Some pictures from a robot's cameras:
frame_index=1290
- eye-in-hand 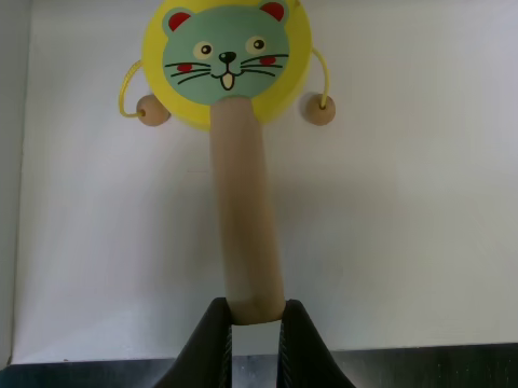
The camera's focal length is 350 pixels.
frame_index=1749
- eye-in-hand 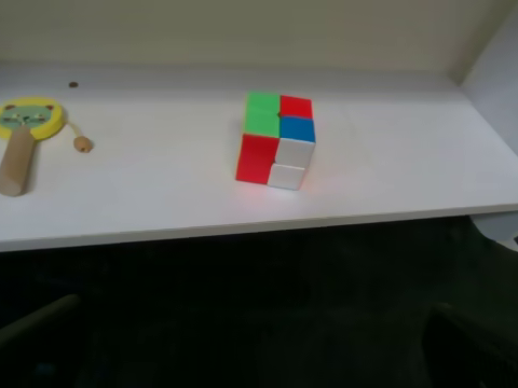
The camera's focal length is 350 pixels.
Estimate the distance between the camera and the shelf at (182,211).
24.9 cm.
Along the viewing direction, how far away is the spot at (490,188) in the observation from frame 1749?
31.6 cm.
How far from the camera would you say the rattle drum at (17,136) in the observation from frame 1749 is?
Somewhere near 25.5 cm.
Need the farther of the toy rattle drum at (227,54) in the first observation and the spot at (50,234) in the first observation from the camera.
The spot at (50,234) in the first observation lies farther out.
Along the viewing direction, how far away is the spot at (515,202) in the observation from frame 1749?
It's roughly 31.0 cm from the lens.
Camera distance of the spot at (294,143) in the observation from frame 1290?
14.0 cm, roughly.
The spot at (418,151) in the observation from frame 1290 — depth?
Somewhere near 14.0 cm.
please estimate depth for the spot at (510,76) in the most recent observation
The depth is 35.6 cm.
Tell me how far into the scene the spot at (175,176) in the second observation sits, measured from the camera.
Depth: 26.8 cm.
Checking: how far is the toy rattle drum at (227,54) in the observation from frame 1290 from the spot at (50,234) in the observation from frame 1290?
Estimated: 9.9 cm.
